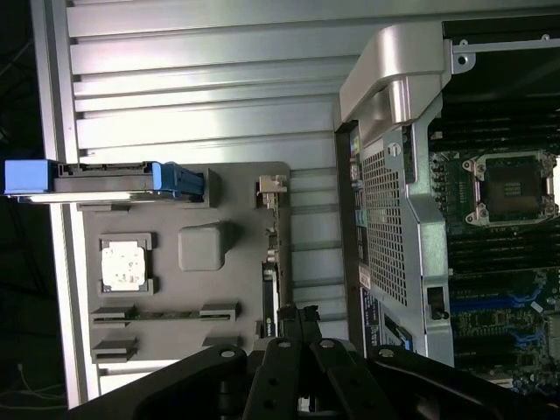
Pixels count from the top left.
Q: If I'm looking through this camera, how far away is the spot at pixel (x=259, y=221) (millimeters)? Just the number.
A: 364
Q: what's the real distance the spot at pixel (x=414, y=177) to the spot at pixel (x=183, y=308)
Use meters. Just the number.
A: 0.267
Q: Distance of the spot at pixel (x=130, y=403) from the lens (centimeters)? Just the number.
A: 7.6
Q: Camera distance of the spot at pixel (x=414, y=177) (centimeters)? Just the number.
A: 22.0
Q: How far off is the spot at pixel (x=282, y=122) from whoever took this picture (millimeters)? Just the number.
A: 368
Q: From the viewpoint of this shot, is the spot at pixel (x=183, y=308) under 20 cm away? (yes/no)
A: No.
